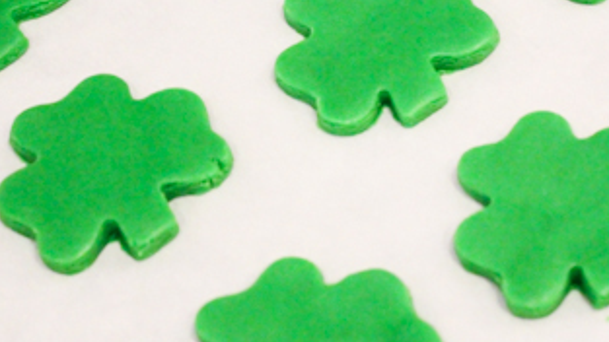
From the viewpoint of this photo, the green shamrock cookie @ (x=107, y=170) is 53 cm away.
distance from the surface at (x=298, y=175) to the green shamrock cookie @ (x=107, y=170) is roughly 6 cm
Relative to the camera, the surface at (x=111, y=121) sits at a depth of 54 cm.
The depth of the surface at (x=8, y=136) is 54 cm.
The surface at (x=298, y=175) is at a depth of 53 cm.
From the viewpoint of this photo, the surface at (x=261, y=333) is 50 cm away.
